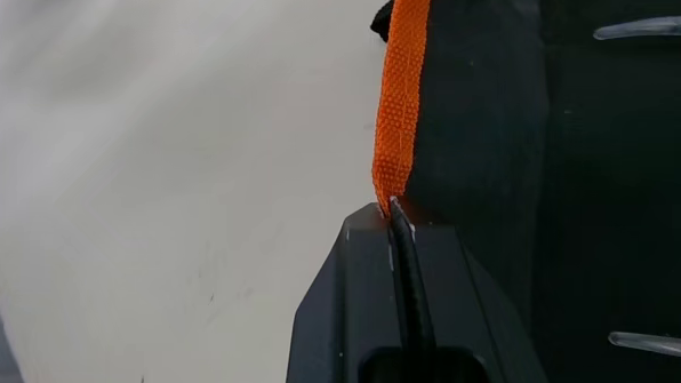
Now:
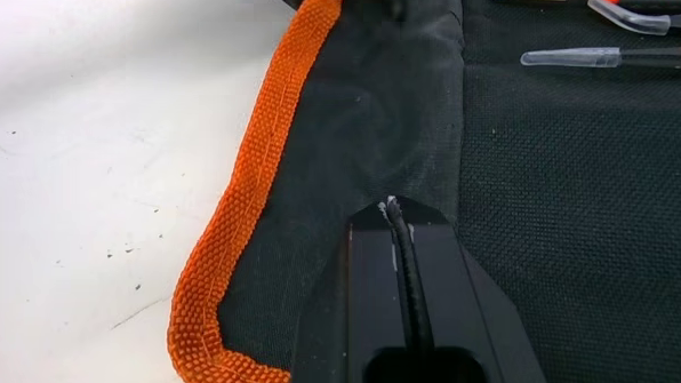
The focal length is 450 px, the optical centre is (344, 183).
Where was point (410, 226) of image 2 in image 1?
on the gripper
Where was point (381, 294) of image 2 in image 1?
on the gripper
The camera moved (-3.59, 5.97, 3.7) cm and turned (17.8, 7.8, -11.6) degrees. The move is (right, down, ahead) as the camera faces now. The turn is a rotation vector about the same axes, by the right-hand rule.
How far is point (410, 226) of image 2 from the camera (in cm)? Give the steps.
In image 1: it moves with the camera, so can't triangulate
Estimated depth ~ 7.8 cm
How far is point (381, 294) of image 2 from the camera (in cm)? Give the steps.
In image 1: it moves with the camera, so can't triangulate
Estimated depth ~ 6.4 cm
